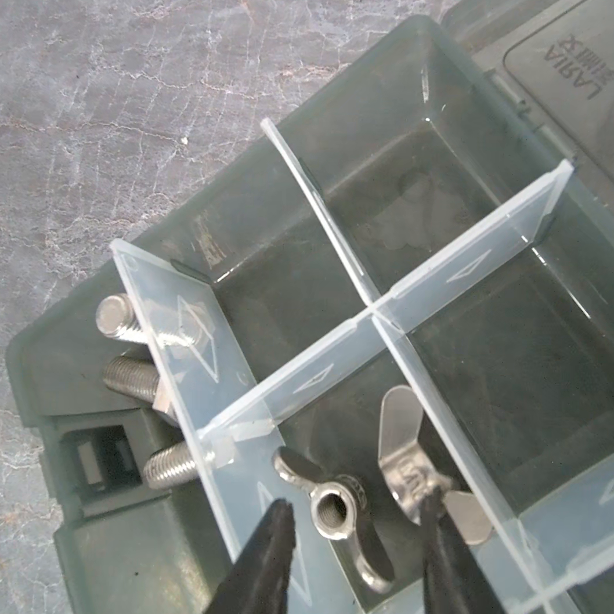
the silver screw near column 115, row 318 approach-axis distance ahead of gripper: 2.4 inches
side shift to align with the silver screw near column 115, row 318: left 3.3 inches
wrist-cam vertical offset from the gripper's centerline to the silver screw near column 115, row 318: up 0.8 inches
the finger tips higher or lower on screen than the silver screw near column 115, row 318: lower
